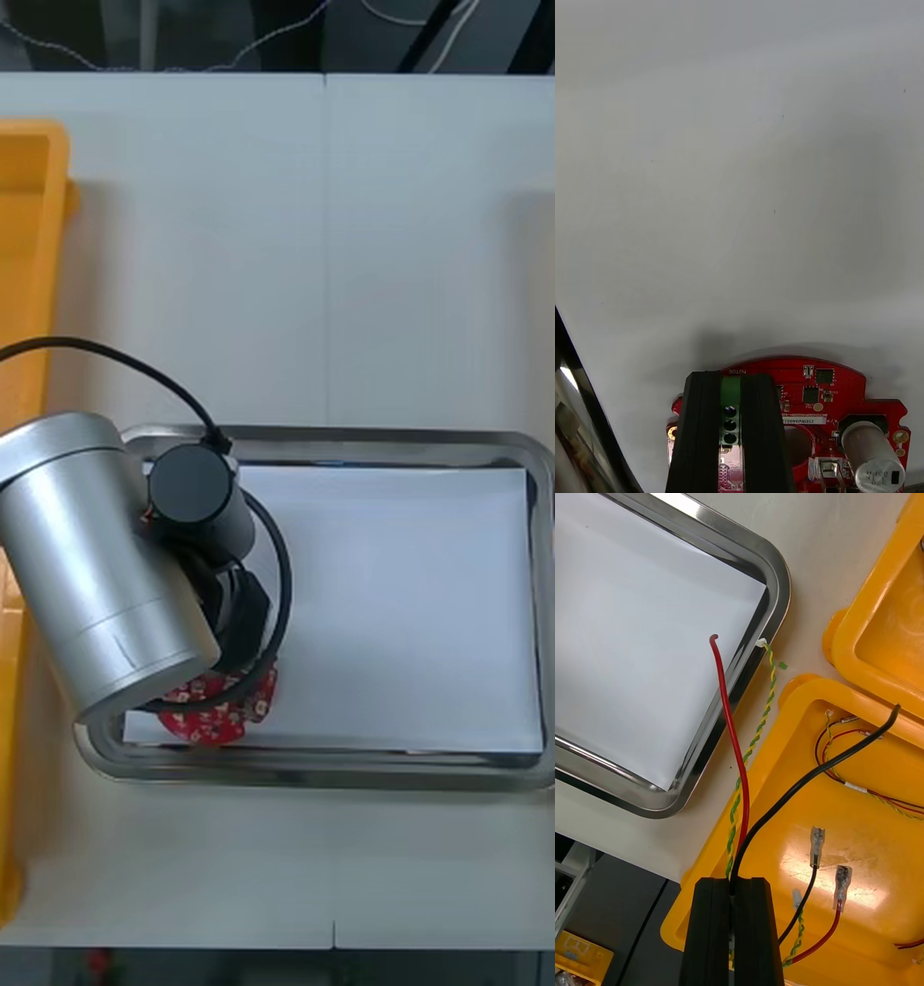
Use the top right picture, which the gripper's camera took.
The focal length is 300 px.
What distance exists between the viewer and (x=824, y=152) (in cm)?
8.7

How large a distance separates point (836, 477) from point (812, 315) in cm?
6.8

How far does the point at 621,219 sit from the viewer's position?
0.088 m

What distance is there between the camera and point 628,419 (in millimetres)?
110

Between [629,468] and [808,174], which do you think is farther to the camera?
[629,468]

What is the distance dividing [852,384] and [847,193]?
70 mm

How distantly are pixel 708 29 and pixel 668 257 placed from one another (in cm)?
6.2

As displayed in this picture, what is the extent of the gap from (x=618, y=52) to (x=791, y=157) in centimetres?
5.3

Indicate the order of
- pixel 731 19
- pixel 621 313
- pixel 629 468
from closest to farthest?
pixel 731 19, pixel 621 313, pixel 629 468

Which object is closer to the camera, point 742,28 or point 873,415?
point 742,28

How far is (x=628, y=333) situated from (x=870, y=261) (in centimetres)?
8.3

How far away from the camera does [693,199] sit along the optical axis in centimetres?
8.8

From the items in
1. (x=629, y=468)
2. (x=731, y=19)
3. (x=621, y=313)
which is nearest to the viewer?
(x=731, y=19)

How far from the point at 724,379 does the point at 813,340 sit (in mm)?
34

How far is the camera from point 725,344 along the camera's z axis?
0.104 meters

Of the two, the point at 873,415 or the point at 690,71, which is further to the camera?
the point at 873,415

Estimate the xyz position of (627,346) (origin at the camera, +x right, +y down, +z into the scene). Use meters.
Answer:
(-0.035, 0.036, 0.100)

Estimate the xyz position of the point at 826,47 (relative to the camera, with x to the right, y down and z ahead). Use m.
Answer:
(0.025, -0.050, 0.079)

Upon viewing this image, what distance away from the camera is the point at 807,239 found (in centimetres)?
9.5

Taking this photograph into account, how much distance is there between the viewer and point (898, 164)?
9.0 cm

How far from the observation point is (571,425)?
10.3cm

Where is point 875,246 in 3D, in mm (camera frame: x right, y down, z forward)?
(46, 3, 97)

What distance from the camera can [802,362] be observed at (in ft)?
0.349
